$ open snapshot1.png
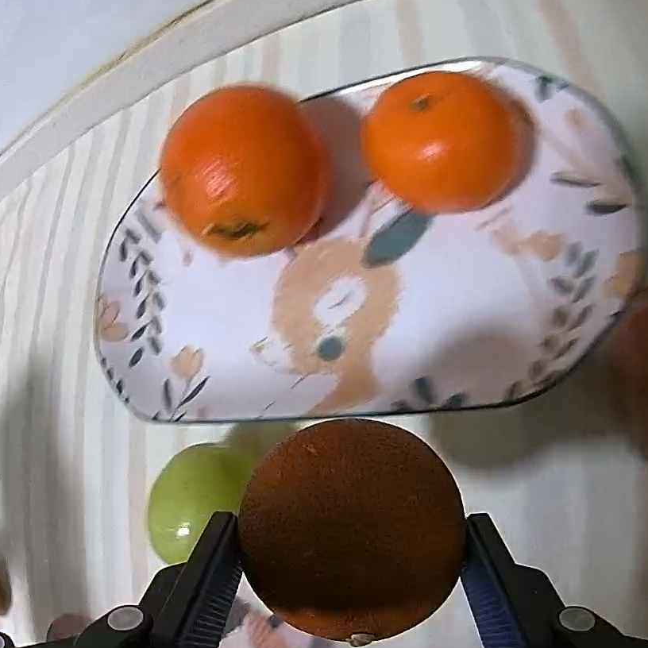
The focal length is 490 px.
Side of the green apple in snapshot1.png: left.
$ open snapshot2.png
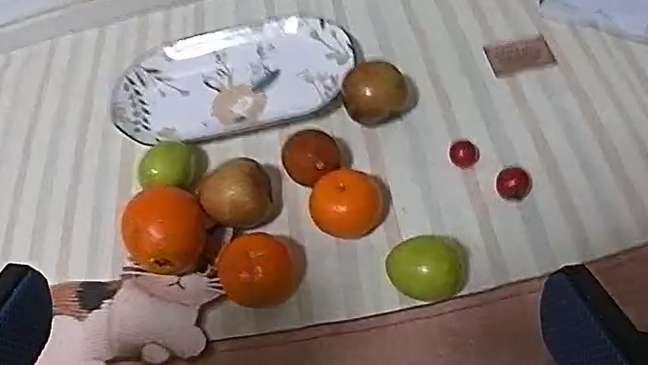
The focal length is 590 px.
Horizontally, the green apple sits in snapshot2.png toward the right.
